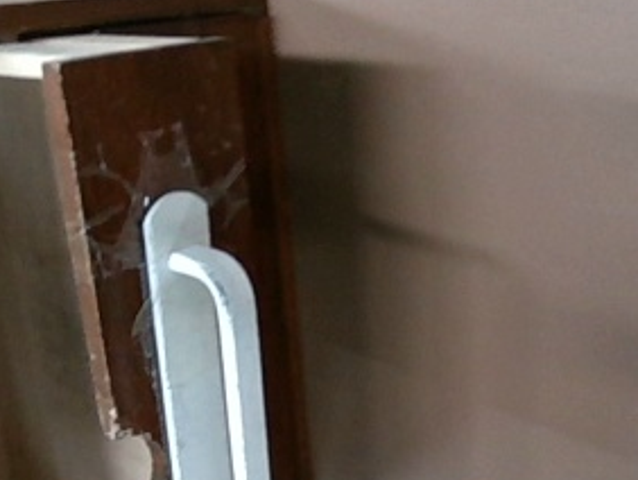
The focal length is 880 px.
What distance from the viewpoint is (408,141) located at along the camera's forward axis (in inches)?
17.45

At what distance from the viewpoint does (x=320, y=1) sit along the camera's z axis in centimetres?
45.7

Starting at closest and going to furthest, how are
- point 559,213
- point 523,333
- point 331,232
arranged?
point 559,213, point 523,333, point 331,232

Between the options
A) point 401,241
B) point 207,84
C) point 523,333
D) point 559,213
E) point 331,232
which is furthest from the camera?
point 331,232

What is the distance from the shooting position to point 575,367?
1.356ft

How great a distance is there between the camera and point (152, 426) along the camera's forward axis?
347 millimetres

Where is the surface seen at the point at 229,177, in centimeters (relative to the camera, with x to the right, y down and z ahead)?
(-3.6, -2.5, 35.7)

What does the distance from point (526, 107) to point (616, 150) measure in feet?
0.151

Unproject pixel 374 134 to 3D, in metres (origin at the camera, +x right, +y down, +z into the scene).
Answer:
(0.029, -0.054, 0.457)

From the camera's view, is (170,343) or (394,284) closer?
(170,343)

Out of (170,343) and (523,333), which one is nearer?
(170,343)

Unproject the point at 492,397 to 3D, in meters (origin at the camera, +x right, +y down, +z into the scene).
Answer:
(0.091, 0.083, 0.454)

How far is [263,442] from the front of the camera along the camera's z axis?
1.134 ft

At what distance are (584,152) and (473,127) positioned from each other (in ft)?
0.188

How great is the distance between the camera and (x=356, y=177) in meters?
0.474

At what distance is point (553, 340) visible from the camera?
418mm

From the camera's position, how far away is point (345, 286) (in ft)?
1.654

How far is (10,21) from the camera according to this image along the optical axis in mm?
379

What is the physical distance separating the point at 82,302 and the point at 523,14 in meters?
0.220

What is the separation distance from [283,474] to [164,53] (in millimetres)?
319

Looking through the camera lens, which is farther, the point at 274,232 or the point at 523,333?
the point at 274,232

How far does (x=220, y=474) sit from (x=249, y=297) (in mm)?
91

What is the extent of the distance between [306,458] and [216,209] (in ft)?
0.877
